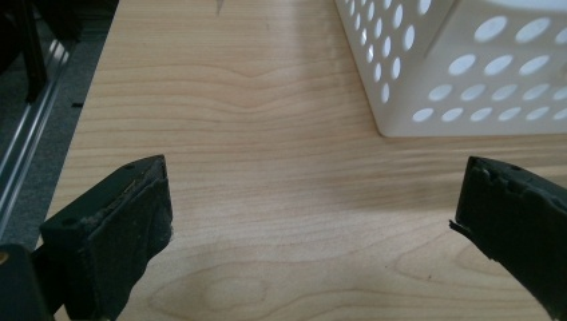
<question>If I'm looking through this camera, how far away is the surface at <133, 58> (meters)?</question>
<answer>0.178 m</answer>
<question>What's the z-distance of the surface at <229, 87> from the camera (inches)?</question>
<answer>6.7 in</answer>
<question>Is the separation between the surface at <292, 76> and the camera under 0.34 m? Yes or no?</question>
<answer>Yes</answer>
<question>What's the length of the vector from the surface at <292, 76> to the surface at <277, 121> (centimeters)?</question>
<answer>3.7 cm</answer>
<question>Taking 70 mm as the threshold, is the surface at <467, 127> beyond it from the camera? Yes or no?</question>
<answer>Yes</answer>
